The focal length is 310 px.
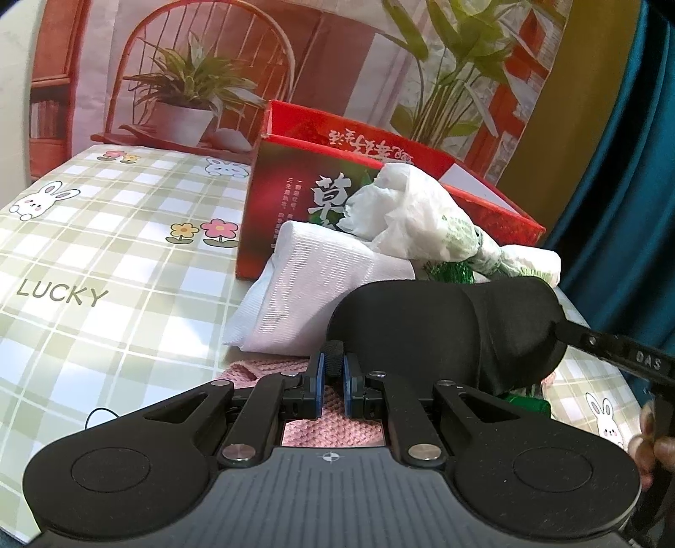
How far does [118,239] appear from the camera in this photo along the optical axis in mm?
246

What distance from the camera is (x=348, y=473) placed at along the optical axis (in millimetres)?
53

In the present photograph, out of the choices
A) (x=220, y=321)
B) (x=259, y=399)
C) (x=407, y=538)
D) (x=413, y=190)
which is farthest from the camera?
(x=220, y=321)

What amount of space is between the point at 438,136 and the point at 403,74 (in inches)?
5.76

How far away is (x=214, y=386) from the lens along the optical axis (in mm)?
87

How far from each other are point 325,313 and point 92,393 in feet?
0.502

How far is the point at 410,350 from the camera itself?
14.2 cm

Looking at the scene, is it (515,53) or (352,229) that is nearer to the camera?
(352,229)

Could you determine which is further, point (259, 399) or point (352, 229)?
point (352, 229)

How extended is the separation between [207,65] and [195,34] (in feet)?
0.252

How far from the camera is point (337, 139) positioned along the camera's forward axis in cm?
39.6

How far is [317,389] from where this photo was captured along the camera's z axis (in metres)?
0.095

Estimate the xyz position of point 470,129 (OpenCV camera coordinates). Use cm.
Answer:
(28.8, -31.1, 54.8)

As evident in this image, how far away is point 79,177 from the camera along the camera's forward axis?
0.994 ft

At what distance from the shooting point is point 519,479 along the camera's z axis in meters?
0.043

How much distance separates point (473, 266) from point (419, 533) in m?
0.221

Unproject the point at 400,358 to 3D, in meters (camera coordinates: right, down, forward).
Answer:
(0.032, 0.036, 0.140)

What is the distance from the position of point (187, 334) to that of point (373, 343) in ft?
0.439

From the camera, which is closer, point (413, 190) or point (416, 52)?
point (413, 190)

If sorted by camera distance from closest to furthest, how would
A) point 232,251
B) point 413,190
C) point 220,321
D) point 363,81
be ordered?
point 413,190 < point 220,321 < point 232,251 < point 363,81

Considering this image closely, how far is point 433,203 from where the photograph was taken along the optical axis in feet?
0.560

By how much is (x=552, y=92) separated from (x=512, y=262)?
0.604 metres

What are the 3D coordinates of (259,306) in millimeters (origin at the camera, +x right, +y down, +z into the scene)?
(-40, 15, 171)
